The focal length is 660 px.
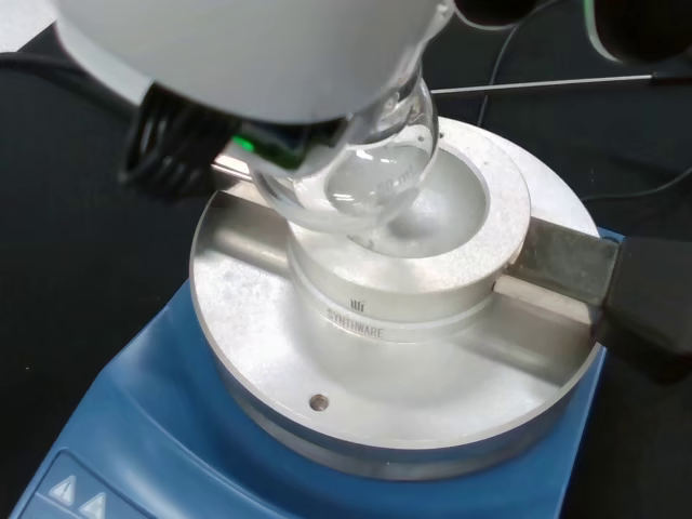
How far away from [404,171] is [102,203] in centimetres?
24.4

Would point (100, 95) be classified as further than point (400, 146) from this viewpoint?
Yes

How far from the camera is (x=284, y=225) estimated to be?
231 millimetres

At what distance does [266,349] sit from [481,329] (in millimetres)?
68

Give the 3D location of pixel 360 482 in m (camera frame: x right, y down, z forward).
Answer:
(0.004, 0.071, 0.212)

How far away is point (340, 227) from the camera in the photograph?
0.183m

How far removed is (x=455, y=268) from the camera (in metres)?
0.192

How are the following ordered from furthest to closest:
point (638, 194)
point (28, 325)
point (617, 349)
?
1. point (638, 194)
2. point (28, 325)
3. point (617, 349)

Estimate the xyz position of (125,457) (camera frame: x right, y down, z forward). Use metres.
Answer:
(-0.072, 0.064, 0.215)

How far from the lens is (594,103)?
16.63 inches

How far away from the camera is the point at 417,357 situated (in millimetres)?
204

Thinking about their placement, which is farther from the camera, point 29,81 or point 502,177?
point 29,81

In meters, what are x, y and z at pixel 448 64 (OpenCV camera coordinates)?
(0.067, -0.133, 0.448)

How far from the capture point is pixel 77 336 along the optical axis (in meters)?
0.315

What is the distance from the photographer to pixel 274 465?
216 millimetres

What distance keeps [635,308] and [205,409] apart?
14.0 cm

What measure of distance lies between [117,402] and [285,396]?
0.222ft

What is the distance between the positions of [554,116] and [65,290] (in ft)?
0.987

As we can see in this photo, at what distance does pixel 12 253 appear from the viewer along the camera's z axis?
0.346 m

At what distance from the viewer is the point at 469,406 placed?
19.5 cm

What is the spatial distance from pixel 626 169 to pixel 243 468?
28.7 centimetres

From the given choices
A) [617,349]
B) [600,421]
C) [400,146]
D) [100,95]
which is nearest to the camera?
[400,146]

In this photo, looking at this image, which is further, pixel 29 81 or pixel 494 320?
pixel 29 81
